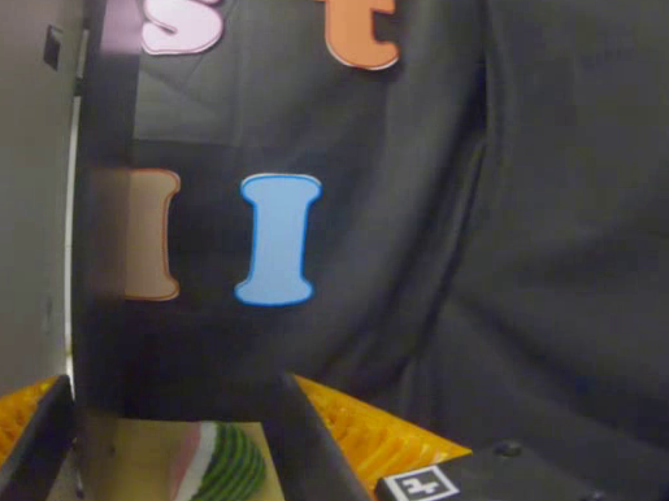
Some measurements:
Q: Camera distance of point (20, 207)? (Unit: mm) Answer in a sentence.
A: It's 270 mm away.
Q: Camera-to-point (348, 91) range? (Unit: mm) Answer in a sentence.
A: The depth is 831 mm.
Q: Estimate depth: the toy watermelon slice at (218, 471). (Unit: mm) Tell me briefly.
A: Somewhere near 558 mm.
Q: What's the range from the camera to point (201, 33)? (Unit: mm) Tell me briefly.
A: Close to 778 mm.
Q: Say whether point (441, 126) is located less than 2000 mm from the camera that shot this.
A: yes
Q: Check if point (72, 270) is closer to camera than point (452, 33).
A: yes
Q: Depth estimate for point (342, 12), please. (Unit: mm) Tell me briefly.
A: Estimated at 812 mm.
